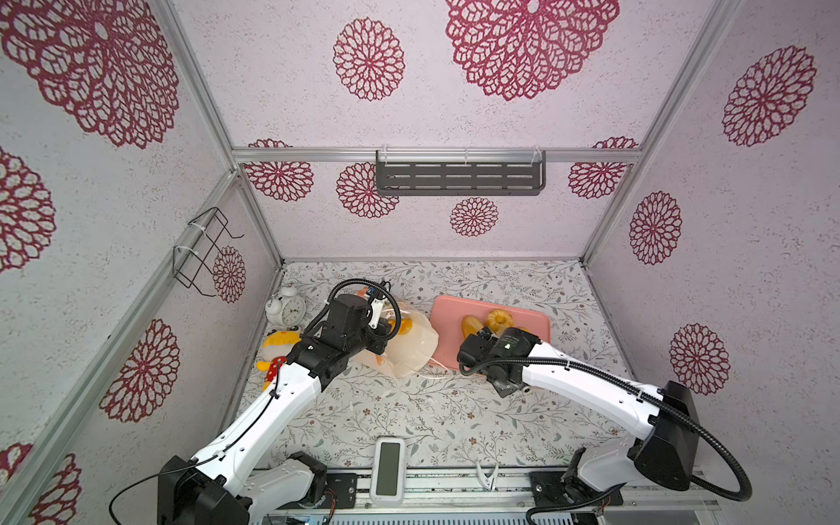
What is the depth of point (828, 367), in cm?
54.0
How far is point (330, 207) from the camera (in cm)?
110.4
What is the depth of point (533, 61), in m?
0.784
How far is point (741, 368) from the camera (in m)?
0.693
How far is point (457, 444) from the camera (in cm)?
82.7
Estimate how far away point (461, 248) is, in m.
1.263
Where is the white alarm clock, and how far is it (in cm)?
(288, 309), 99.9 cm
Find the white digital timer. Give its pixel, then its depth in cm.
(387, 486), 72.4 cm
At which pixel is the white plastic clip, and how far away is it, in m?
(488, 483), 0.753 m
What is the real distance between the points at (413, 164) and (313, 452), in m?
0.828
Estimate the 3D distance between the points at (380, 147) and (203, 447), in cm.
81.4
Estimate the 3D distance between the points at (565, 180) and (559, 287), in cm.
36.2
